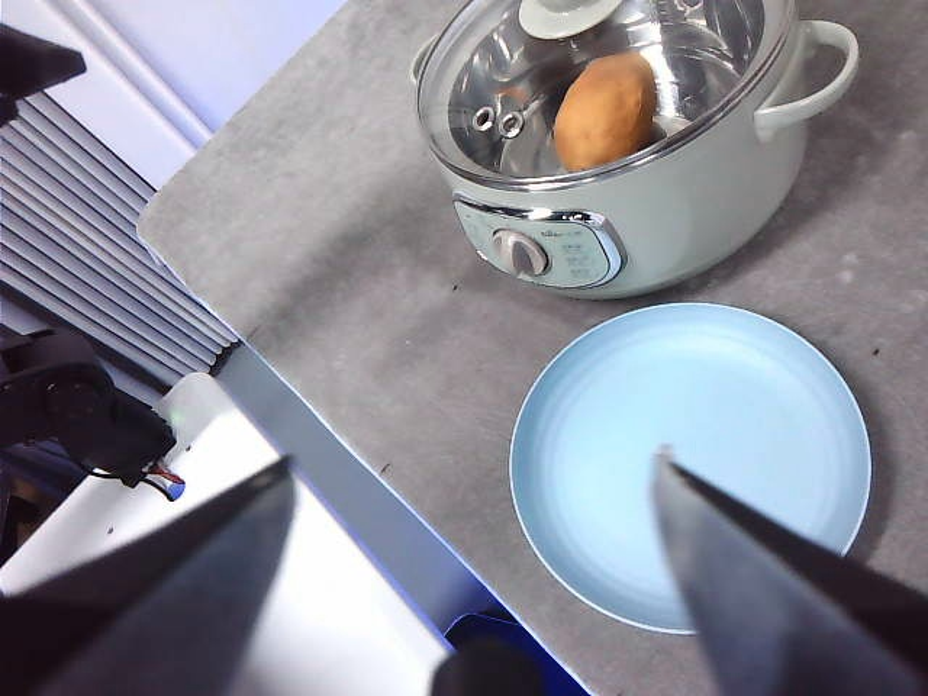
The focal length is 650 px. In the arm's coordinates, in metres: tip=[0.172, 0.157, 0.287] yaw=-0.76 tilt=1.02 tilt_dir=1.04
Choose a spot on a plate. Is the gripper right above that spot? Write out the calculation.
Plate: pixel (696, 464)
Where the gripper would land: (652, 680)
Error right in the image ≈ 0.044 m
Error up in the image ≈ 0.112 m
Image right, in the arm's axes = (cos(yaw), sin(yaw)) = (cos(-0.76), sin(-0.76)) = (0.725, -0.689)
Image up, in the arm's axes = (-sin(yaw), cos(yaw)) = (0.689, 0.725)
Move = error right × image right + error up × image up = 0.044 × (0.725, -0.689) + 0.112 × (0.689, 0.725) = (0.109, 0.051) m
Target = tip + move = (0.172, 0.157) + (0.109, 0.051) = (0.281, 0.208) m
Distance to move = √(0.109² + 0.051²) = 0.120 m
Lined up (within 0.02 m)? 0.120 ≥ 0.02, so no
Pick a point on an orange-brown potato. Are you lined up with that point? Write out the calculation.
Orange-brown potato: pixel (608, 109)
Where the gripper would land: (652, 680)
Error right in the image ≈ 0.033 m (measured in the arm's xy plane; from this camera angle, the point appears left of the landing spot)
Error up in the image ≈ 0.320 m
Image right, in the arm's axes = (cos(yaw), sin(yaw)) = (cos(-0.76), sin(-0.76)) = (0.725, -0.689)
Image up, in the arm's axes = (-sin(yaw), cos(yaw)) = (0.689, 0.725)
Move = error right × image right + error up × image up = 0.033 × (0.725, -0.689) + 0.320 × (0.689, 0.725) = (0.244, 0.209) m
Target = tip + move = (0.172, 0.157) + (0.244, 0.209) = (0.416, 0.366) m
Distance to move = √(0.244² + 0.209²) = 0.321 m
Lined up (within 0.02 m)? 0.321 ≥ 0.02, so no
